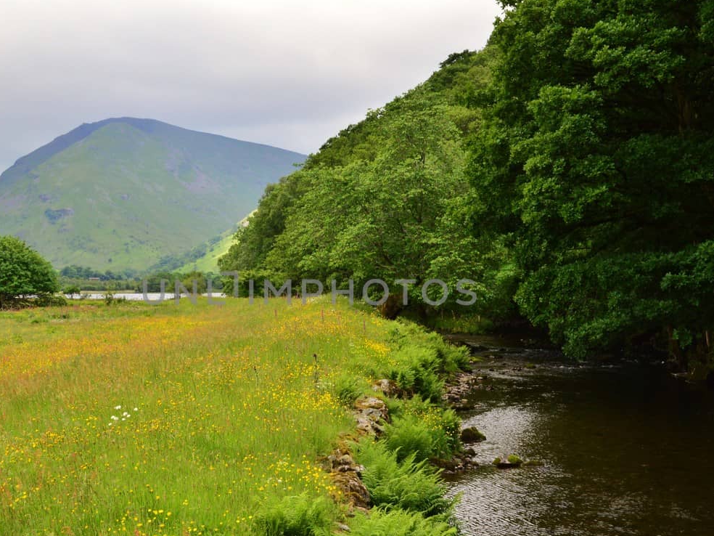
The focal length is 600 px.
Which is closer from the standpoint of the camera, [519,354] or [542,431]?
[542,431]

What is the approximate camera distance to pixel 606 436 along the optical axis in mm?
17015

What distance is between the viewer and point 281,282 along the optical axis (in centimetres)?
6370

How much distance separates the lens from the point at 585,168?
1897cm

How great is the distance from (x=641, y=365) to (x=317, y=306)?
18116 millimetres

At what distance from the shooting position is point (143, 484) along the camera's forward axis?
26.1 feet

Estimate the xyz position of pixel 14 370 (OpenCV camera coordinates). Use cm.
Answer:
(-1148, 343, 1891)

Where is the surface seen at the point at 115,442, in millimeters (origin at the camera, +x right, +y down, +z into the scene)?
(-4173, 3016, 9866)

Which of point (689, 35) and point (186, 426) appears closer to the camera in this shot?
point (186, 426)

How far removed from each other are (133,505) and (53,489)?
1.35m

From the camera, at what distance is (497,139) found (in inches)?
884

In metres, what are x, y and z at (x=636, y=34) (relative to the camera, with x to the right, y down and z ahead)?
(8.29, -6.95, 18.85)

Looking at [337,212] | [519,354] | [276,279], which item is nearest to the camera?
[519,354]

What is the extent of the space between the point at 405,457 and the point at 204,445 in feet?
14.5

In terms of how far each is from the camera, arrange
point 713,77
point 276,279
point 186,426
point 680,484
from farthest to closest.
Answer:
point 276,279, point 713,77, point 680,484, point 186,426

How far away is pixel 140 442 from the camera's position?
9925 mm

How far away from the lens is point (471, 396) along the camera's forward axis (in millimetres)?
23235

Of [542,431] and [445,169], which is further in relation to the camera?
[445,169]

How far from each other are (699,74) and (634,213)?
5.20m

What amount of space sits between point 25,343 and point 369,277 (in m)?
21.2

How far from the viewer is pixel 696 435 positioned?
1712cm

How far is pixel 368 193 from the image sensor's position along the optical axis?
39.6m

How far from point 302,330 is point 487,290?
45.3ft
